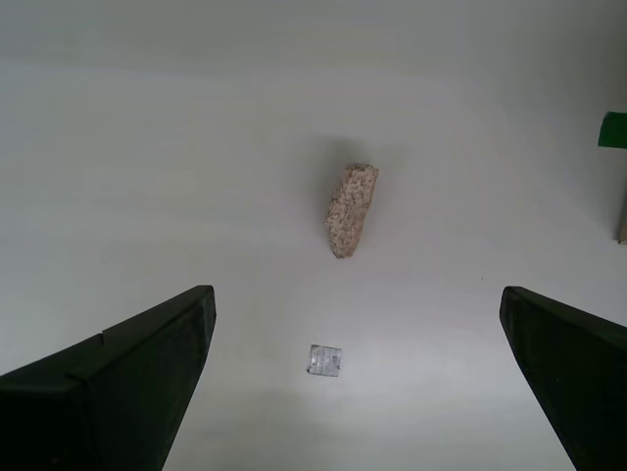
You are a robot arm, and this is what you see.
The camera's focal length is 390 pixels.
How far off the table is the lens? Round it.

around 11 inches

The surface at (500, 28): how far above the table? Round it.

around 0 inches

